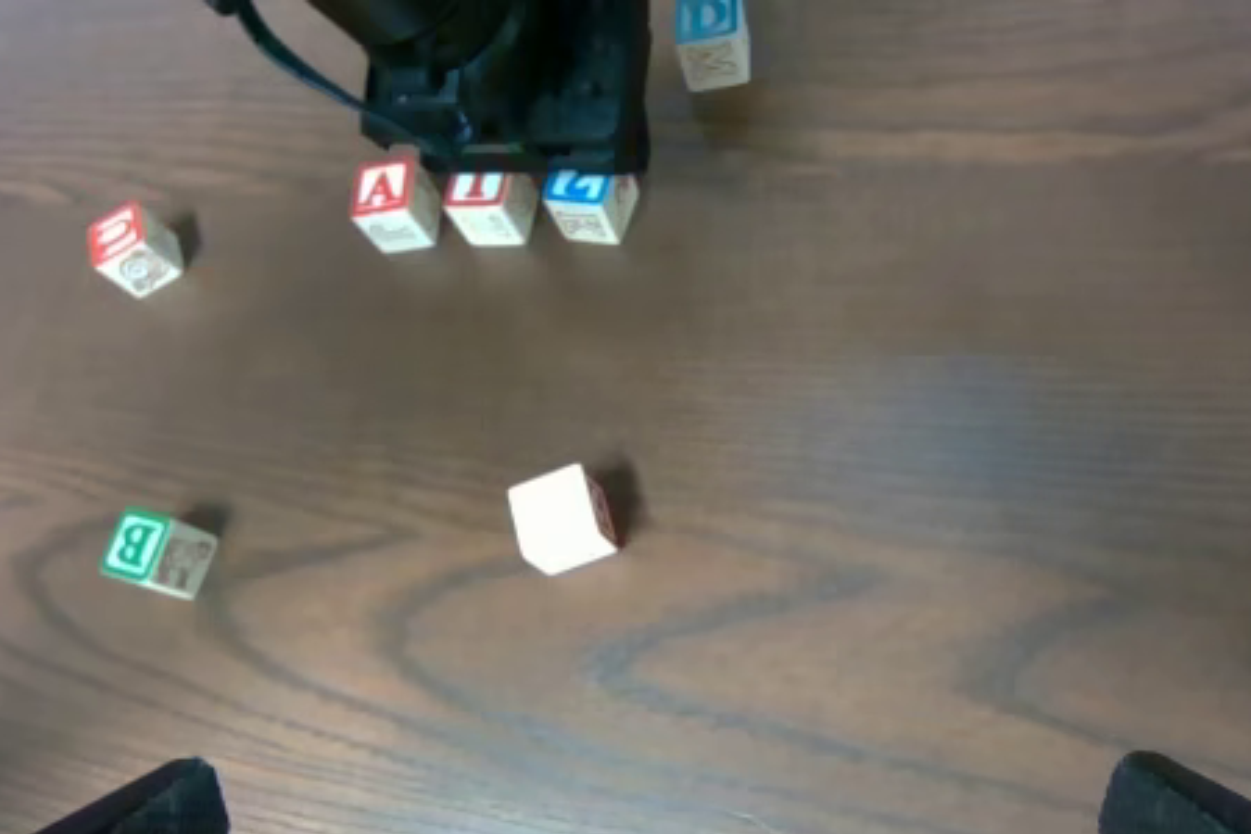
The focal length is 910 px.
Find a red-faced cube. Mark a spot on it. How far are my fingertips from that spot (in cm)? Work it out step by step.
Where the fingertips would meet: pixel (648, 827), depth ≈ 9.5 cm
Red-faced cube: pixel (487, 198), depth ≈ 40.1 cm
Forward = object depth − fingertip depth = 40.1 − 9.5 = 30.6 cm
Right of the fingertips ≈ -7.2 cm
Down from the fingertips ≈ -16.7 cm
Distance = √(forward² + right² + down²) = √(30.6² + (-7.2)² + (-16.7)²) = 35.6 cm
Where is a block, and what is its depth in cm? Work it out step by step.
Pixel: (562, 526)
Opposite edges: (546, 476), (576, 566)
Size in pixels = √((576 − 546)² + (566 − 476)²) = 95 px
True size ≈ 3.7 cm
Depth = focal length × true size / size in pixels = 910 × 3.7 / 95 = 35.4 cm
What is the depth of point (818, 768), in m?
0.314
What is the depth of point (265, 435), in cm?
42.8
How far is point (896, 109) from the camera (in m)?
0.396
